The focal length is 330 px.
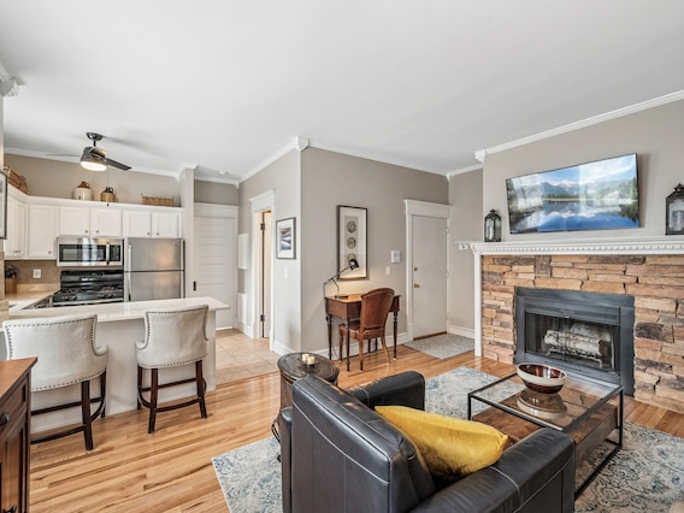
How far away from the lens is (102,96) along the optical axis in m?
2.84

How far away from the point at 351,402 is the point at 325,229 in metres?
3.07

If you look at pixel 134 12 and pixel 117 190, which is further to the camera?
pixel 117 190

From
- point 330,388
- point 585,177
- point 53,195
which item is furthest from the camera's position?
point 53,195

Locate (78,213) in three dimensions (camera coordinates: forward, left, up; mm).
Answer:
(4449, 3558, 577)

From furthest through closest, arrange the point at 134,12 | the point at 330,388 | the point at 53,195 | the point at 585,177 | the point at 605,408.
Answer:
the point at 53,195, the point at 585,177, the point at 605,408, the point at 134,12, the point at 330,388

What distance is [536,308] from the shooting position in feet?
12.4

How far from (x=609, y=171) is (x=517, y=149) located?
3.37ft

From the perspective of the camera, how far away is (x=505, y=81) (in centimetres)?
266

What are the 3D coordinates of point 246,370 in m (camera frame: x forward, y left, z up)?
(3.78, 1.10, -1.30)

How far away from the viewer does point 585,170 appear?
334 cm

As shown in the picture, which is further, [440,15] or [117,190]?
[117,190]

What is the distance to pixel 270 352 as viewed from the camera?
444cm

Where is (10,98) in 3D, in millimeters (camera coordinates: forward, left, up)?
(2924, 2953, 1409)

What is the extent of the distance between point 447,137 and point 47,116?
13.8 feet

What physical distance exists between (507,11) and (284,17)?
127 cm

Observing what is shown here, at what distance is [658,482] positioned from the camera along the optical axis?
6.42 feet

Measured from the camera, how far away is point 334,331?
14.0ft

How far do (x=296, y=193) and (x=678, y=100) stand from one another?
3.67 meters

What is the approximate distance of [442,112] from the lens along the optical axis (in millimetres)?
3229

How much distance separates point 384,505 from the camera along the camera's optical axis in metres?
0.95

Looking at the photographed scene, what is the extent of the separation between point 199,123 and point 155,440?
2907mm

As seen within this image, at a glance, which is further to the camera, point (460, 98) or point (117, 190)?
point (117, 190)
